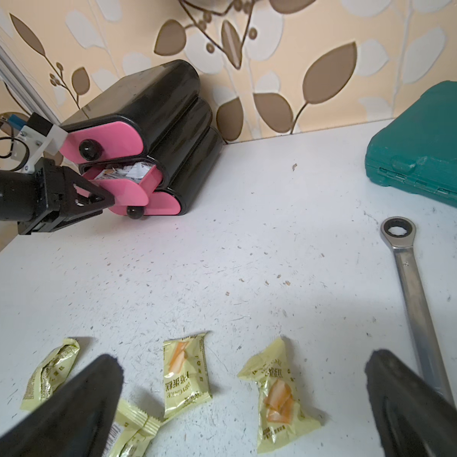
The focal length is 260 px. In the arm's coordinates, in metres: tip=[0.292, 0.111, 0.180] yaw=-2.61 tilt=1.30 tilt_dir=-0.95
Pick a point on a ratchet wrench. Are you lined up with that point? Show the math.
Ratchet wrench: at (429, 357)
Going straight down, the gripper lands at: (307, 452)
Offset right in the image ≈ 0.115 m
Offset up in the image ≈ 0.054 m
Image right, in the arm's axes = (cos(yaw), sin(yaw)) = (cos(-2.61), sin(-2.61)) = (-0.862, -0.507)
Image up, in the arm's axes = (-sin(yaw), cos(yaw)) = (0.507, -0.862)
Move = offset right · image right + offset up · image up = 0.115 · (-0.862, -0.507) + 0.054 · (0.507, -0.862) = (-0.072, -0.105) m
New position = tip + move = (0.292, 0.111) + (-0.072, -0.105) = (0.220, 0.006) m
Length of the move = √((-0.072)² + (-0.105)²) = 0.127 m
Lined up (within 0.02 m)? 0.127 ≥ 0.02, so no
